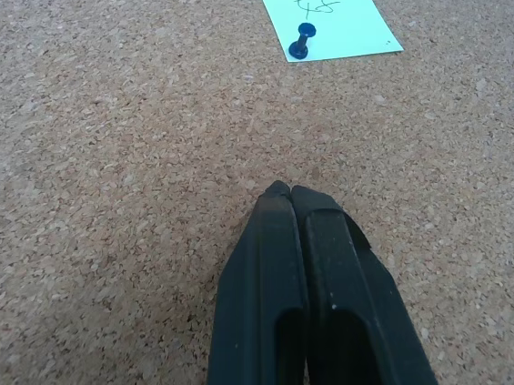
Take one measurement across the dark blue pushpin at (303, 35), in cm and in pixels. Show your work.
Real size ≈ 1.4 cm
Endpoints: (295, 57), (309, 22)
Size in pixels = √((309 - 295)² + (57 - 22)²) = 38 px
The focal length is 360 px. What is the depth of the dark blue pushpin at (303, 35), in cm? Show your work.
Depth = focal length · real size / size in pixels = 360 · 1.4 / 38 = 13.3 cm
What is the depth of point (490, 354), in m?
0.09
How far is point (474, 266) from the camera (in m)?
0.10
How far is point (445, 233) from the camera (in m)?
0.11
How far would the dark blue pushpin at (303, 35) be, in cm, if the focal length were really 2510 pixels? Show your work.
Depth = focal length · real size / size in pixels = 2510 · 1.4 / 38 = 92.5 cm
